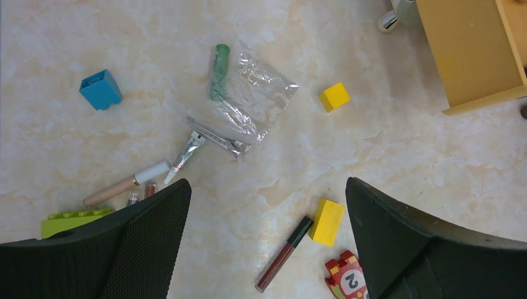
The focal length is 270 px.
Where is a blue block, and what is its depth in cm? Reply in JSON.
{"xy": [100, 89], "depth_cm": 30.4}
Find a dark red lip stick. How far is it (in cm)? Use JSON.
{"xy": [284, 255], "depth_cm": 31.7}
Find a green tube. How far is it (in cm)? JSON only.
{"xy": [219, 70], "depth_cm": 32.7}
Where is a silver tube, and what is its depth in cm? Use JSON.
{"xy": [187, 151], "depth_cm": 32.2}
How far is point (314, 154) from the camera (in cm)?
34.1
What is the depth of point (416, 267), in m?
0.08
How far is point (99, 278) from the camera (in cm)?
6.8
